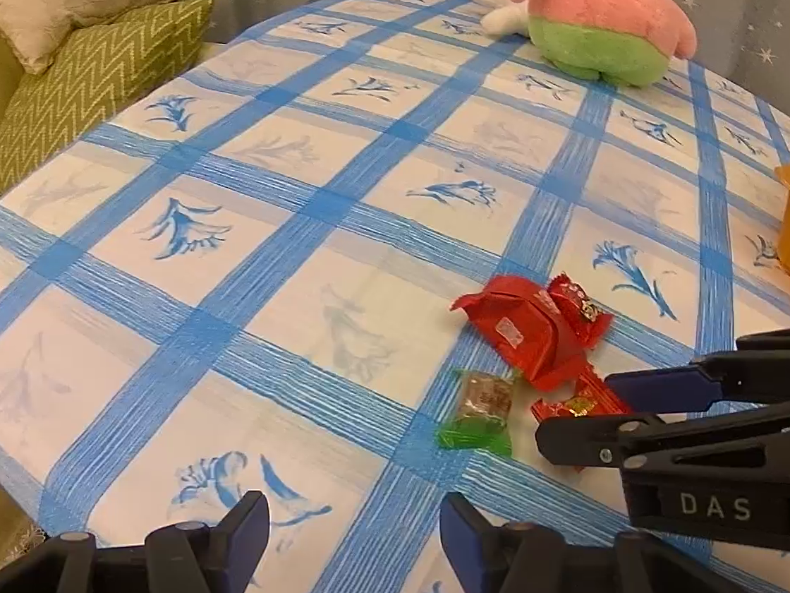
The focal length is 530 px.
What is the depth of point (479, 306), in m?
0.228
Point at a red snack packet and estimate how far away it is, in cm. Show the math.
Pixel: (515, 314)
Endpoints: (486, 286), (576, 375)
Span in pixels = sqrt((576 - 486)^2 + (375 - 286)^2) = 127 px
Physical span: about 5.7 cm
Distance = focal length * physical span / span in pixels = 530 * 5.7 / 127 = 23.8 cm
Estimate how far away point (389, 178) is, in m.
0.313
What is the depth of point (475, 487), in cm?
19.9
